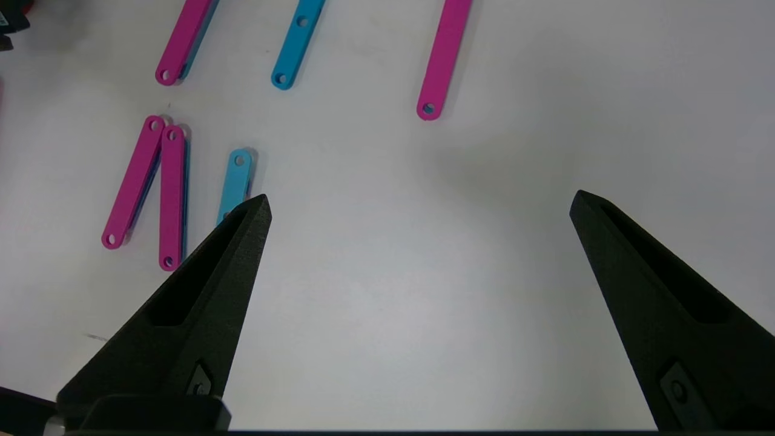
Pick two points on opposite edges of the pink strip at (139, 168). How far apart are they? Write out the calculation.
Real size ≈ 12.9 cm
Edge pixels: (109, 249), (159, 117)
Apparent size = √((159 - 109)² + (249 - 117)²) = 141 px
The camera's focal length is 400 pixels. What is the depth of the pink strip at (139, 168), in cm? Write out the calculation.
Depth = focal length · real size / apparent size = 400 · 12.9 / 141 = 36.6 cm
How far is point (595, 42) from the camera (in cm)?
29.8
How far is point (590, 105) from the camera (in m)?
0.30
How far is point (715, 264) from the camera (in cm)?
28.6
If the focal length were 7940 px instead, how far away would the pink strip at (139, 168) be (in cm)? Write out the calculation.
Depth = focal length · real size / apparent size = 7940 · 12.9 / 141 = 726.4 cm
